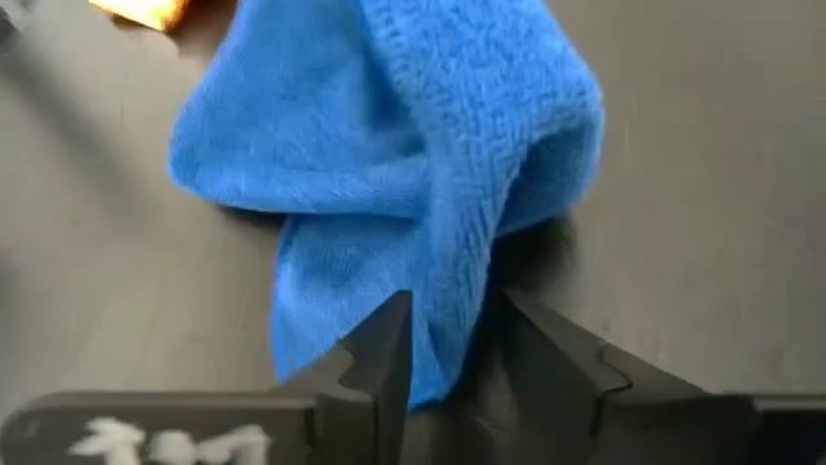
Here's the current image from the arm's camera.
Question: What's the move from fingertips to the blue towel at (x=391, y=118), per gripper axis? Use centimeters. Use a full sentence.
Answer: The gripper-frame move from the fingertips to the blue towel is 1.9 cm to the left, 4.2 cm up and 5.7 cm forward.

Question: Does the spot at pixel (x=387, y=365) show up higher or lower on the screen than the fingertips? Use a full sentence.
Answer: In the picture, the spot at pixel (x=387, y=365) appears lower than the fingertips.

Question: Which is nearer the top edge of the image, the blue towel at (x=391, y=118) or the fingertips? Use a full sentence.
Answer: The blue towel at (x=391, y=118) is nearer the top of the image than the fingertips.

